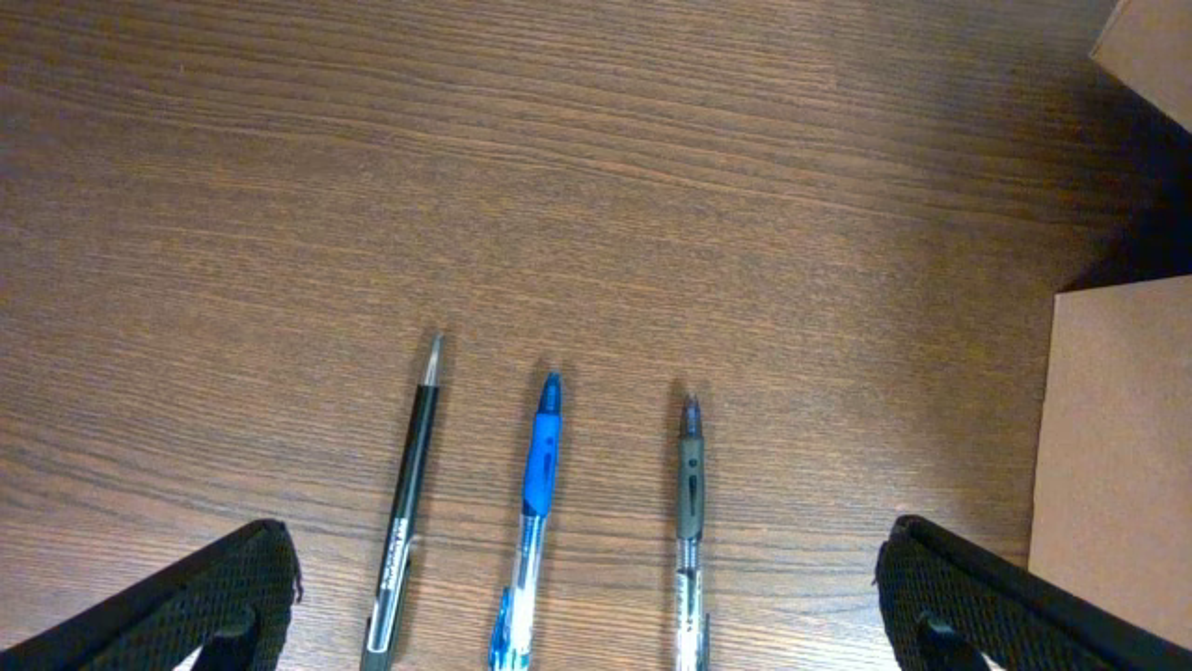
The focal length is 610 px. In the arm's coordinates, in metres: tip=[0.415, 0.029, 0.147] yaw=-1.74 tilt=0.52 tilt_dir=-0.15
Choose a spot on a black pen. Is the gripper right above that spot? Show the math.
Black pen: at (395, 561)
Where the gripper would land: (601, 440)
Gap right in the image ~ -0.081 m
Gap up in the image ~ -0.047 m
Image right, in the arm's axes = (cos(yaw), sin(yaw)) = (cos(-1.74), sin(-1.74)) = (-0.168, -0.986)
Image up, in the arm's axes = (-sin(yaw), cos(yaw)) = (0.986, -0.168)
Move = gap right * image right + gap up * image up = -0.081 * (-0.168, -0.986) + (-0.047) * (0.986, -0.168) = (-0.033, 0.088) m
Goal = tip + move = (0.415, 0.029) + (-0.033, 0.088) = (0.382, 0.117) m
Distance to move = sqrt((-0.033)**2 + 0.088**2) = 0.094 m
Lined up (within 0.02 m)? 0.094 >= 0.02, so no
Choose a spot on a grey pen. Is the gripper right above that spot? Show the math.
Grey pen: at (693, 634)
Where the gripper would land: (601, 440)
Gap right in the image ~ 0.039 m
Gap up in the image ~ -0.078 m
Image right, in the arm's axes = (cos(yaw), sin(yaw)) = (cos(-1.74), sin(-1.74)) = (-0.168, -0.986)
Image up, in the arm's axes = (-sin(yaw), cos(yaw)) = (0.986, -0.168)
Move = gap right * image right + gap up * image up = 0.039 * (-0.168, -0.986) + (-0.078) * (0.986, -0.168) = (-0.083, -0.025) m
Goal = tip + move = (0.415, 0.029) + (-0.083, -0.025) = (0.332, 0.004) m
Distance to move = sqrt((-0.083)**2 + (-0.025)**2) = 0.087 m
Lined up (within 0.02 m)? 0.087 >= 0.02, so no
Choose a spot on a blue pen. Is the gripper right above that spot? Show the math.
Blue pen: at (514, 617)
Where the gripper would land: (601, 440)
Gap right in the image ~ -0.034 m
Gap up in the image ~ -0.071 m
Image right, in the arm's axes = (cos(yaw), sin(yaw)) = (cos(-1.74), sin(-1.74)) = (-0.168, -0.986)
Image up, in the arm's axes = (-sin(yaw), cos(yaw)) = (0.986, -0.168)
Move = gap right * image right + gap up * image up = -0.034 * (-0.168, -0.986) + (-0.071) * (0.986, -0.168) = (-0.064, 0.045) m
Goal = tip + move = (0.415, 0.029) + (-0.064, 0.045) = (0.351, 0.074) m
Distance to move = sqrt((-0.064)**2 + 0.045**2) = 0.078 m
Lined up (within 0.02 m)? 0.078 >= 0.02, so no
